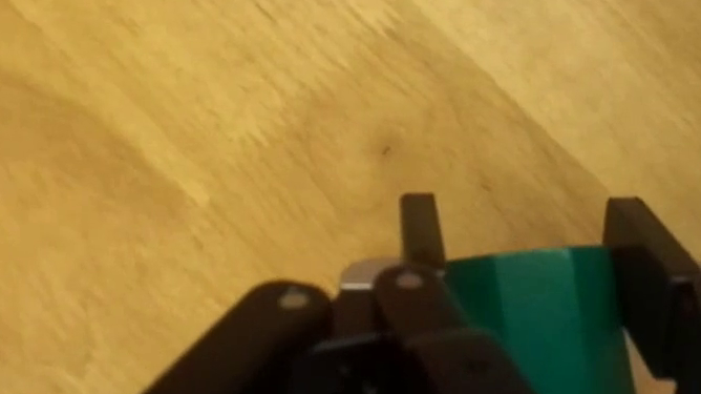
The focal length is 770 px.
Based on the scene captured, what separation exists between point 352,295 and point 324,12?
0.311 ft

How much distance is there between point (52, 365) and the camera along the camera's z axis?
0.618 feet

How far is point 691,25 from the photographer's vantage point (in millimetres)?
194

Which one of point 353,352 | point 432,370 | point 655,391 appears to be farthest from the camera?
point 655,391

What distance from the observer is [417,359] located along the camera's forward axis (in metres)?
0.10

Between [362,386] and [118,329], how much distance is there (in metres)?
0.09

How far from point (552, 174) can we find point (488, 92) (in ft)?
0.09

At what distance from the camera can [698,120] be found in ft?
0.62

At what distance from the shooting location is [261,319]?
0.377ft

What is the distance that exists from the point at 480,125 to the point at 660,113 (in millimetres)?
46

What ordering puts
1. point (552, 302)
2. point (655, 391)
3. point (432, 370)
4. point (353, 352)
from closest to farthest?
point (432, 370)
point (353, 352)
point (552, 302)
point (655, 391)

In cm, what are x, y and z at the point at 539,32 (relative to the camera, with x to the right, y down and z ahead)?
(4.9, -4.3, 19.6)

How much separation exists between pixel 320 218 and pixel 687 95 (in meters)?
0.10

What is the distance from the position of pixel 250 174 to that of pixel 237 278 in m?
0.03

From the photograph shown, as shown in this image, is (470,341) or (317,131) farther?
(317,131)

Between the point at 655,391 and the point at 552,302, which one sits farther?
the point at 655,391

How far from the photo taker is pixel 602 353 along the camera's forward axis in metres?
0.15

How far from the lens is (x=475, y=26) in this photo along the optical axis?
7.76 inches

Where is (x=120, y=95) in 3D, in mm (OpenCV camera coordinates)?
(-59, -26, 199)

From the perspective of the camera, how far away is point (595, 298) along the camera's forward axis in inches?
5.96

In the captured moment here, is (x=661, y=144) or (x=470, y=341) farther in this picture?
(x=661, y=144)

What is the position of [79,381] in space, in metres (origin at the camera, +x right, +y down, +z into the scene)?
(-0.064, 0.044, 0.188)

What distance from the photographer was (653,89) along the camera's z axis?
19.2 cm
